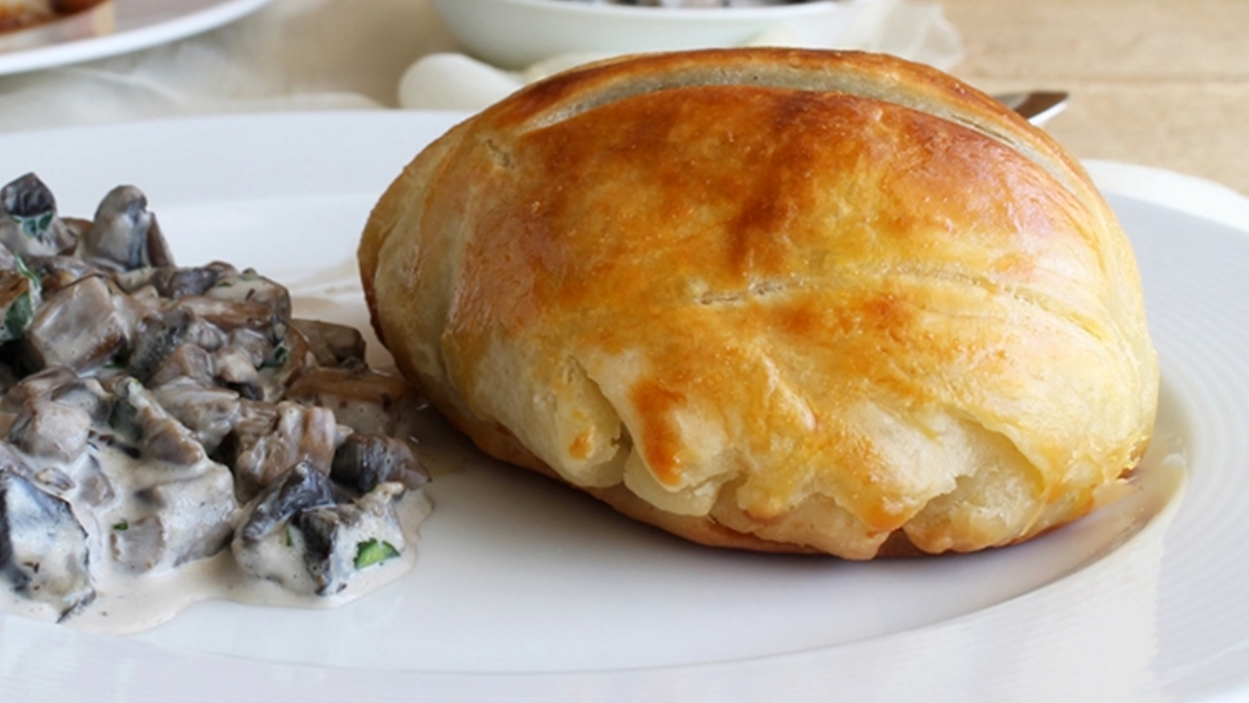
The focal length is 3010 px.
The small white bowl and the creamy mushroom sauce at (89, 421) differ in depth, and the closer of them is the creamy mushroom sauce.
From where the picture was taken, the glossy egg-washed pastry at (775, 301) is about 40 cm away.
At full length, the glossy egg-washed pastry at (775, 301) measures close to 11 cm.
